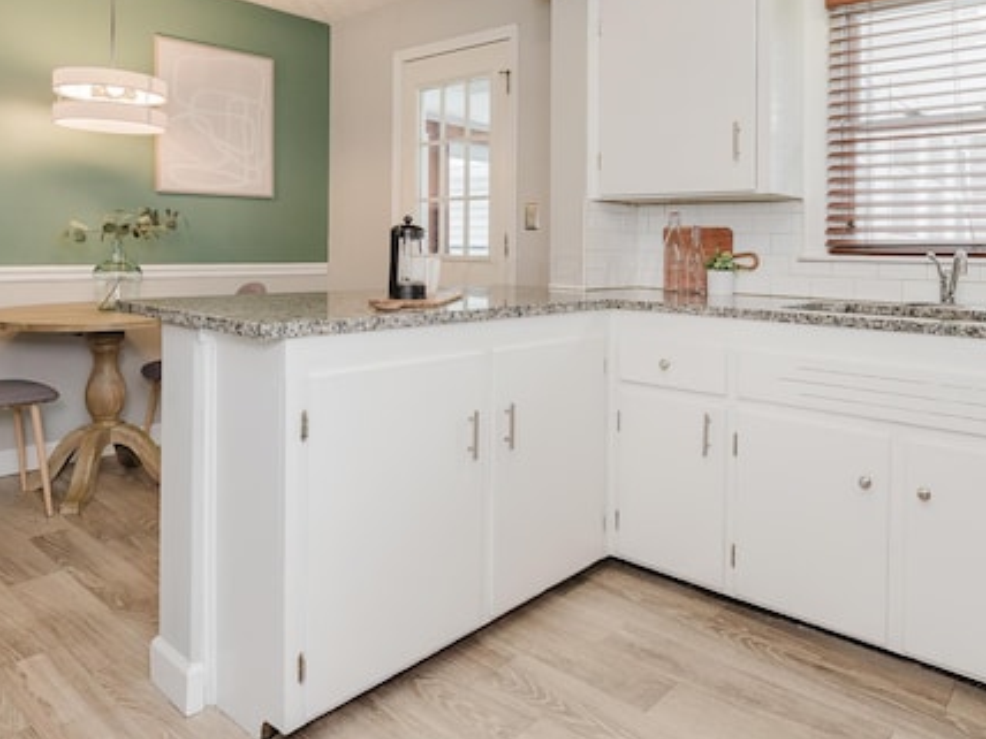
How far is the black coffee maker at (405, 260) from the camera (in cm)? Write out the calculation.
Endpoints: (407, 215), (406, 299)
Real size ≈ 24.1 cm
Size in pixels = √((407 − 406)² + (299 − 215)²) = 84 px
Focal length ≈ 760 px
Depth = focal length × real size ÷ size in pixels = 760 × 24.1 ÷ 84 = 218.0 cm
